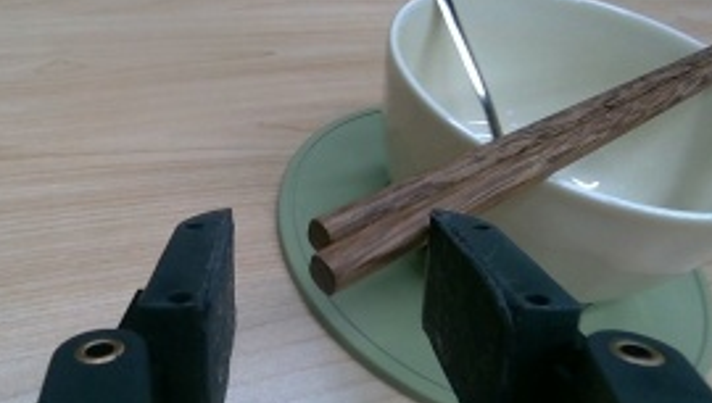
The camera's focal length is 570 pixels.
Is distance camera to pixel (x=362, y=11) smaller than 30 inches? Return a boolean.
True
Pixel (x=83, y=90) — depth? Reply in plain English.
Pixel (x=83, y=90) sits 9 inches from the camera.
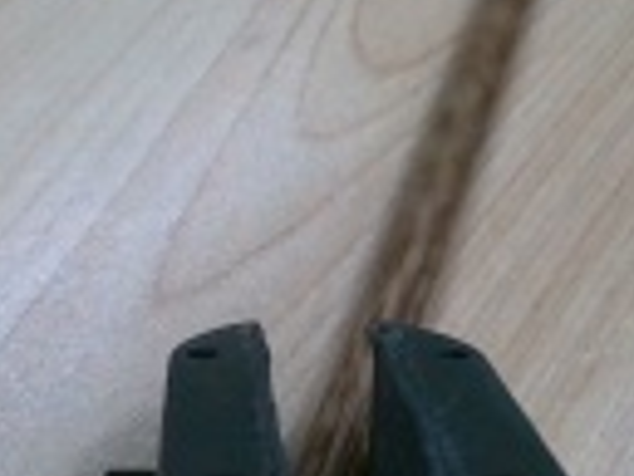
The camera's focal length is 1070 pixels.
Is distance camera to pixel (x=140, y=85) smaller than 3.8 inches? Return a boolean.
False
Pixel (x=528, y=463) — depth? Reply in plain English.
Pixel (x=528, y=463) sits 3 inches from the camera.
